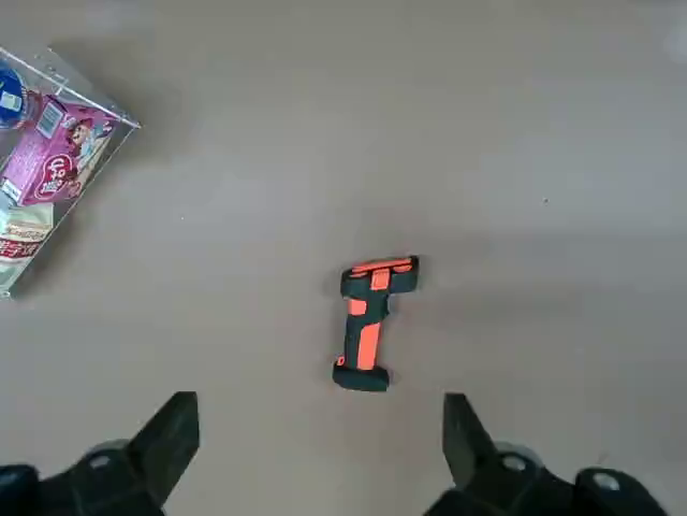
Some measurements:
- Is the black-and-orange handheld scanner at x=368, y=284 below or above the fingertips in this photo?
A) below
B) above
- B
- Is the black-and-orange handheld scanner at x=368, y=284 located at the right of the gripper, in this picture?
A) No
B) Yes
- B
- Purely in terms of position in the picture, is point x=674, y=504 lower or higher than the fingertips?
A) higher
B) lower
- B
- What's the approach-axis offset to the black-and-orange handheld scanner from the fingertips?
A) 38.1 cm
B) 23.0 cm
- A
